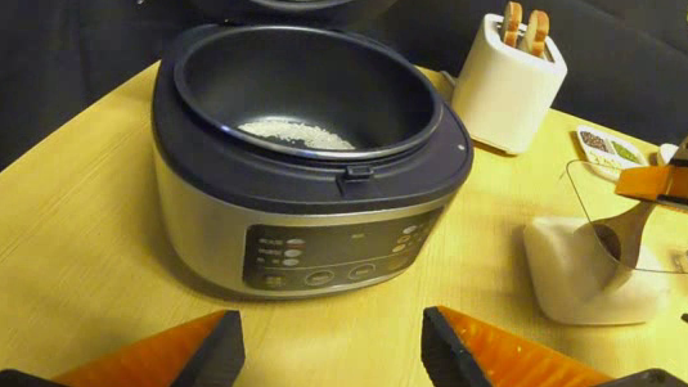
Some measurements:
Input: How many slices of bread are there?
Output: Two
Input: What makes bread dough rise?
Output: Yeast
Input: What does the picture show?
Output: A robot gripper's view of a light wooden table with a rice cooker, a white toaster holding bread, a small tray of food and another gripper holding a utensil at the right.
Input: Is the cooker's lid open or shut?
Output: Open
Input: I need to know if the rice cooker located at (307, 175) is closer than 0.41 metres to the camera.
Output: yep
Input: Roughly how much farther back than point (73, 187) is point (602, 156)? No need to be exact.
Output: ~0.26 metres
